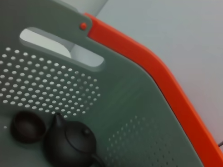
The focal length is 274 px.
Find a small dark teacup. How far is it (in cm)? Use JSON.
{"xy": [28, 126], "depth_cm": 38.1}
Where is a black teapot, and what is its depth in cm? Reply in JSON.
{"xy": [71, 146], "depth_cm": 36.3}
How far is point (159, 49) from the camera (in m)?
0.41
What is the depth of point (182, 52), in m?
0.37
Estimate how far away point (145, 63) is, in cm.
35.9
